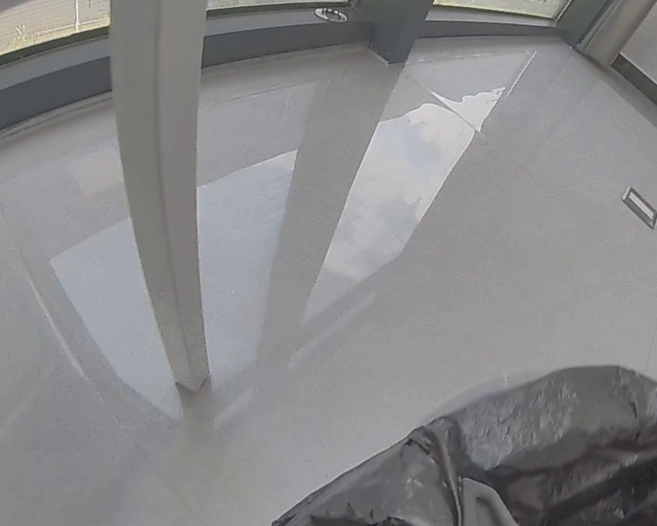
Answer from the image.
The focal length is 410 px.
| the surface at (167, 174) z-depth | 18.0 centimetres. |
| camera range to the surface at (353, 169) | 61.6 centimetres. |
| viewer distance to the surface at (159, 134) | 16.0 centimetres. |
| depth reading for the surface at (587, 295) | 58.7 centimetres. |
